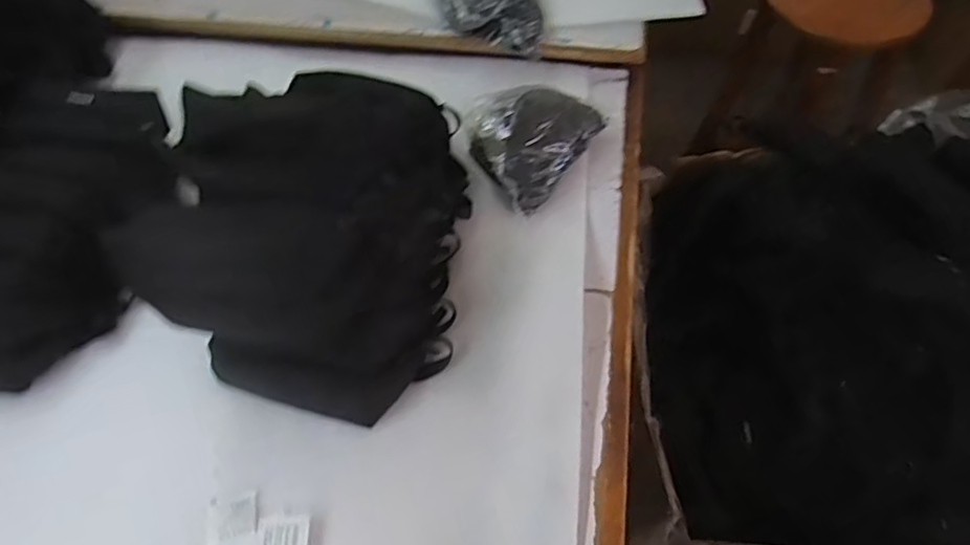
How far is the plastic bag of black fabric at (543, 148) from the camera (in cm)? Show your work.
Opposite edges: (594, 107), (513, 208)
Actual size ≈ 13.9 cm
Size in the image = sqrt((594 - 513)^2 + (208 - 107)^2) = 129 px
Focal length ≈ 630 px
Depth = focal length * actual size / size in the image = 630 * 13.9 / 129 = 67.9 cm
